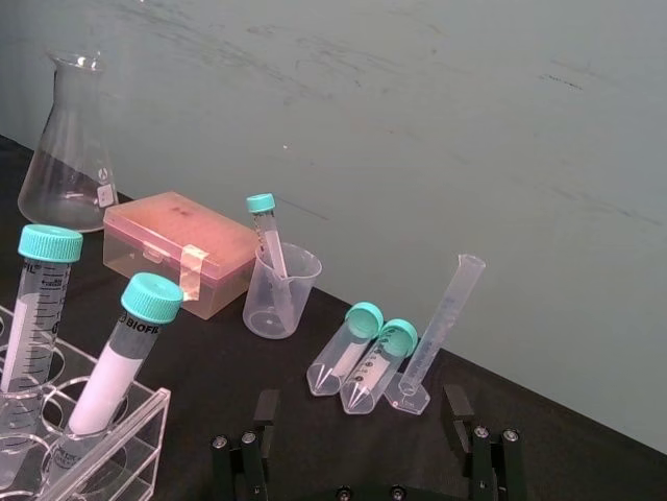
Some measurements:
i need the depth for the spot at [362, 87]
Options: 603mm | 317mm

603mm

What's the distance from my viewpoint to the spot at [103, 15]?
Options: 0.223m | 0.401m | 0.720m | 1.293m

0.720m

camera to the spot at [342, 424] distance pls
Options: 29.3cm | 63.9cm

29.3cm

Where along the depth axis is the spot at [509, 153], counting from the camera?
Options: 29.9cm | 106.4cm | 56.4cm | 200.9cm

56.4cm

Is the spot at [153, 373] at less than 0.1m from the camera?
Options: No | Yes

No

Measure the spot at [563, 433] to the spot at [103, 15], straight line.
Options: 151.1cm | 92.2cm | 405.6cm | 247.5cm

92.2cm

